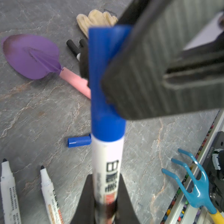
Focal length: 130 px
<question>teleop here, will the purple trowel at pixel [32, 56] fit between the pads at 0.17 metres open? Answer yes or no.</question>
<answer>Yes</answer>
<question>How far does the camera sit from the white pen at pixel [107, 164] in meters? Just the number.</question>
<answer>0.05</answer>
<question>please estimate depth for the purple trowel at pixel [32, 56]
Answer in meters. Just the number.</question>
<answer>0.20</answer>
